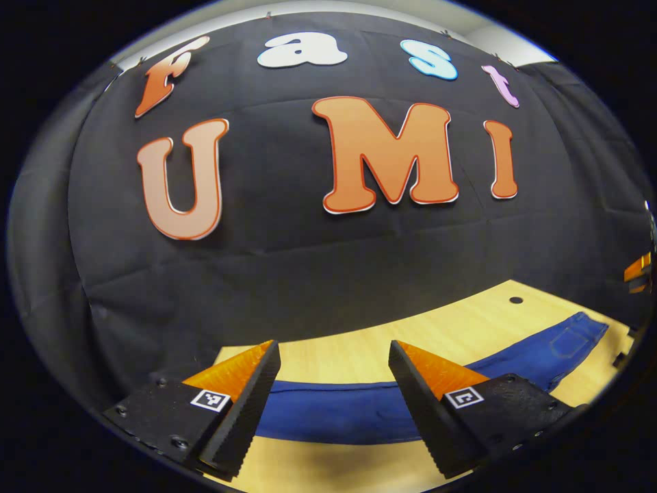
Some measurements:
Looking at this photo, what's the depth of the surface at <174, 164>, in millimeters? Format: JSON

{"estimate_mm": 416}

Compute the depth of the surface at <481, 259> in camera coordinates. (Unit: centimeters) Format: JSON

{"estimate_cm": 57.8}

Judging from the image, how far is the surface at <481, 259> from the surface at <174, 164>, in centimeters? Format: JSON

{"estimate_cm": 93.6}

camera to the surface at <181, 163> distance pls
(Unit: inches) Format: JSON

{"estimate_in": 16.5}

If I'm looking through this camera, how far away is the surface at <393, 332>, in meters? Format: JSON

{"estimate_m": 0.580}

